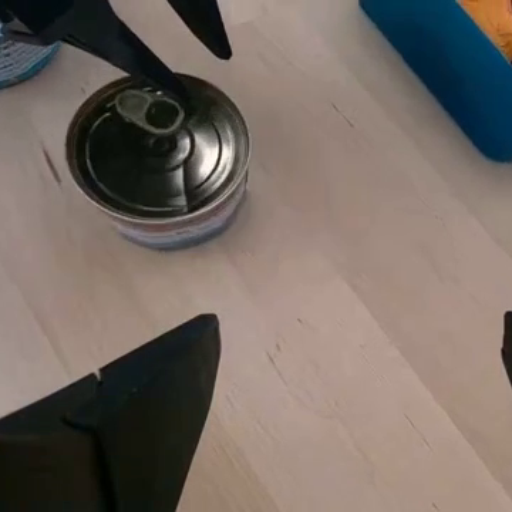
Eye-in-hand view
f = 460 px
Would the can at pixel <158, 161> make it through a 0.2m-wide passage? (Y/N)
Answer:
Y
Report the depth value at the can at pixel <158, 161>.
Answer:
Somewhere near 0.218m.
